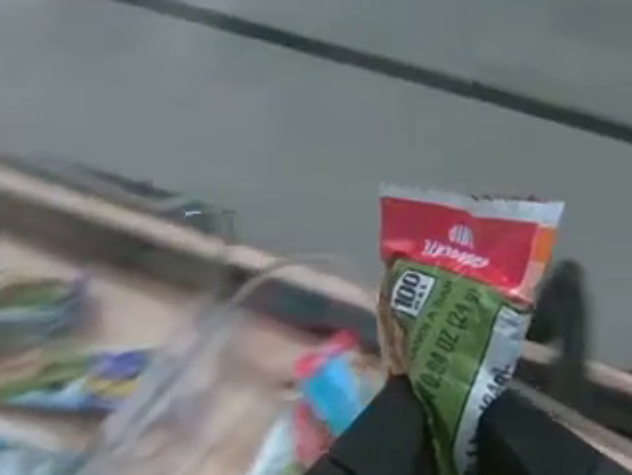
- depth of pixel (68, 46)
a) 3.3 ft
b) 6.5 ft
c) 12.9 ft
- b) 6.5 ft
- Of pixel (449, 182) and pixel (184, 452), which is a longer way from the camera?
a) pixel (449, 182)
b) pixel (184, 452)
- a) pixel (449, 182)
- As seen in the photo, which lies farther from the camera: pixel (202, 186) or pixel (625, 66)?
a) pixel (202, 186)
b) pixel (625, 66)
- b) pixel (625, 66)
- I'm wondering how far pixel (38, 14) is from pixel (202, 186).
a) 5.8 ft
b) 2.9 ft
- b) 2.9 ft
